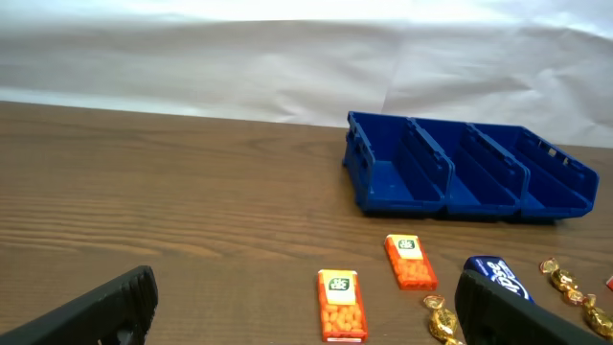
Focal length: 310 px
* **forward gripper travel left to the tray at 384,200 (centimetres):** 25.9
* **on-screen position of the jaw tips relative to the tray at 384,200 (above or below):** below
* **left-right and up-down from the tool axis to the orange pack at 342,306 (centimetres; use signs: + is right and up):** 2.9, -15.1
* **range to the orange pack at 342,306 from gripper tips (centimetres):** 19.7
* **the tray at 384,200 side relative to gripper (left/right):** right
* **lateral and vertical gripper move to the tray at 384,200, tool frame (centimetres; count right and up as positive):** 8.6, -12.5
